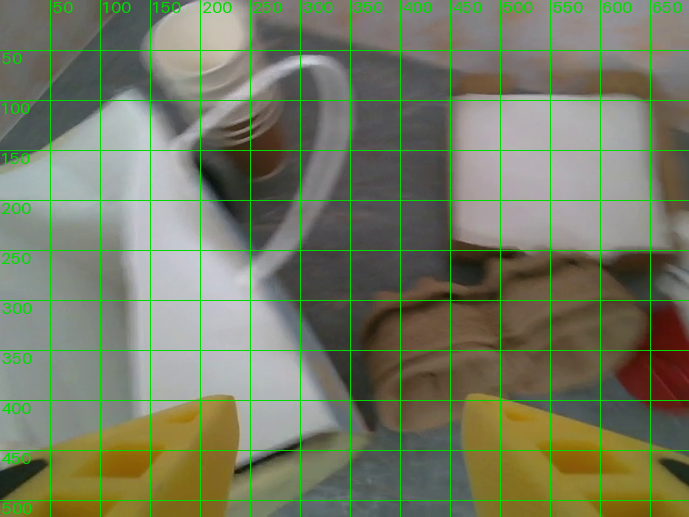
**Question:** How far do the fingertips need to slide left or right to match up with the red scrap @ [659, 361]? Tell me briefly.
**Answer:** Approximately 23 cm to the right.

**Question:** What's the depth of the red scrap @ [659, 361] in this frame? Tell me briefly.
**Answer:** Maybe 31 cm.

